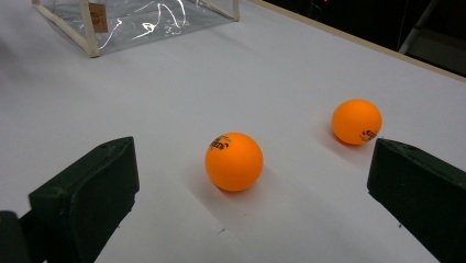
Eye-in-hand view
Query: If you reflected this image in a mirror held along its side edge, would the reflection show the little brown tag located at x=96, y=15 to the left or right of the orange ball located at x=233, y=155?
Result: Right.
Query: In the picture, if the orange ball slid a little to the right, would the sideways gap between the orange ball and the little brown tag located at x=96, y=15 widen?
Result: Yes.
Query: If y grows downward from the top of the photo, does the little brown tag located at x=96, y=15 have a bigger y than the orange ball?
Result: No.
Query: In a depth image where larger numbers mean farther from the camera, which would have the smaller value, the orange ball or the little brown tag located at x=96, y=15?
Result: The orange ball.
